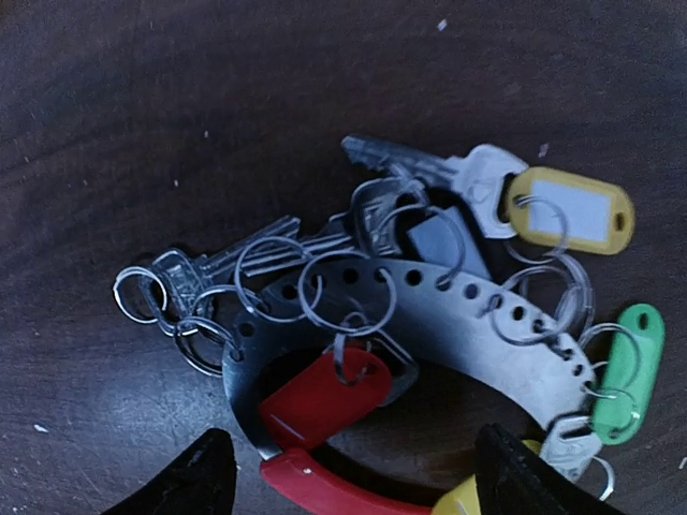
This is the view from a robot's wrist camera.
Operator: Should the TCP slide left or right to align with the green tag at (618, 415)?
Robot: Horizontally, the green tag at (618, 415) is offset from the gripper to the right.
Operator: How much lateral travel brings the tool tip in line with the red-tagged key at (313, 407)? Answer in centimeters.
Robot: Relative to the jaws, the side-to-side position of the red-tagged key at (313, 407) is 1.1 cm left.
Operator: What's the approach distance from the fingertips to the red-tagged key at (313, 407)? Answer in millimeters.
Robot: Looking down the gripper's axis, the fingertips are behind the red-tagged key at (313, 407) by 9 mm.
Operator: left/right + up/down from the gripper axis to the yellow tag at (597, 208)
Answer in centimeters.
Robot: The sideways and vertical offset from the gripper's axis to the yellow tag at (597, 208) is 7.6 cm right and 6.2 cm up.
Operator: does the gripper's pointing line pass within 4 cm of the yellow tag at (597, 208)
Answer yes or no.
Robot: No.
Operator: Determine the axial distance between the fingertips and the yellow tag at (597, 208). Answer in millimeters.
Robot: The yellow tag at (597, 208) lies ahead of the gripper tips, along the gripper axis, by 30 mm.
